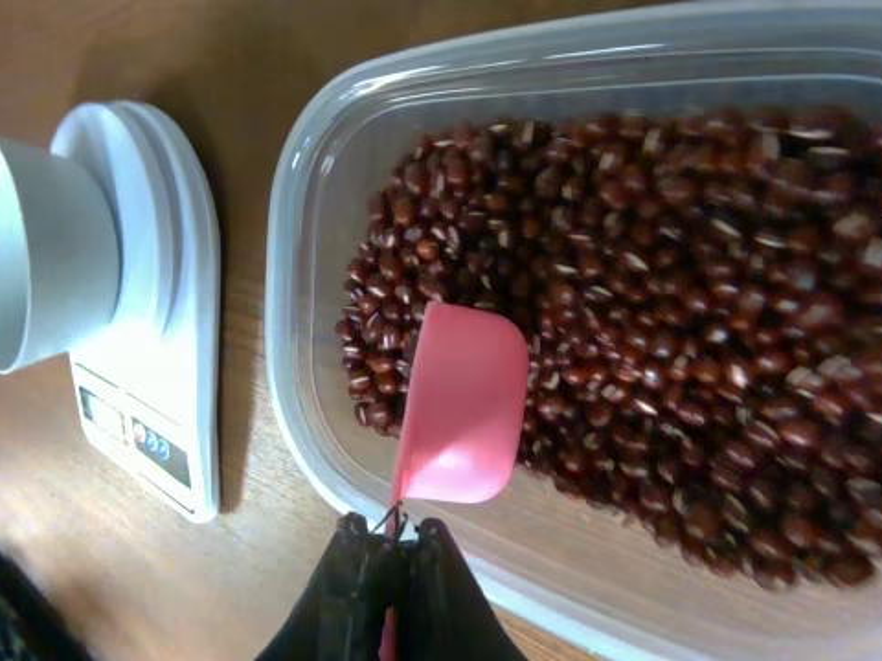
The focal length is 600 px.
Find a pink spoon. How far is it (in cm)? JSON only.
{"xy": [469, 377], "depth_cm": 12.8}
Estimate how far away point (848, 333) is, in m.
0.107
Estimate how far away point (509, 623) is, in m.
0.220
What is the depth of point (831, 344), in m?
0.110
